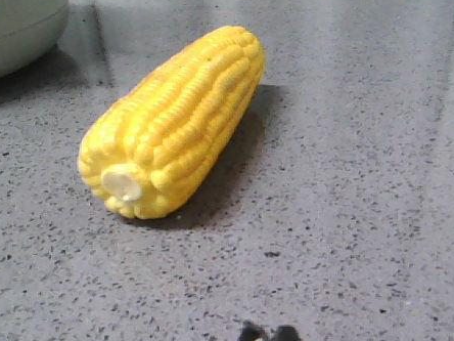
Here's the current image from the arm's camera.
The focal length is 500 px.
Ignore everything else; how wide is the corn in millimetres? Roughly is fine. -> Just about 49 mm.
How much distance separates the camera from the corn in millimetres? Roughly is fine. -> About 193 mm.
